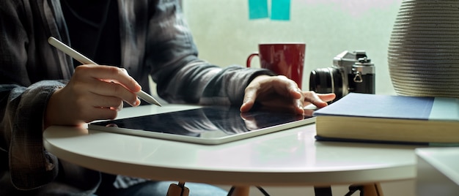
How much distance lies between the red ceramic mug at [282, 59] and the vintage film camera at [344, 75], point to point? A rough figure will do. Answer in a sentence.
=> The distance separating the red ceramic mug at [282, 59] and the vintage film camera at [344, 75] is roughly 0.1 m.
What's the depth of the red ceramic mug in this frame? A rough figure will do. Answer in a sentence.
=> The estimated depth of the red ceramic mug from the camera is 1.3 m.
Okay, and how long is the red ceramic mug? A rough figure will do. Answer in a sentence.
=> Measured along its longest side, the red ceramic mug is about 0.1 m.
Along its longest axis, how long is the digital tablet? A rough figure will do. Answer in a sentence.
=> In the real world, the longest dimension of the digital tablet is about 0.3 m.
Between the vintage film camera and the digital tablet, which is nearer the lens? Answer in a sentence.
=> From the camera's viewpoint, the closer of the digital tablet and the vintage film camera is the digital tablet.
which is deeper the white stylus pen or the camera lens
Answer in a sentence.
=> Checking the white stylus pen against the camera lens, the farther from the camera turns out to be the camera lens.
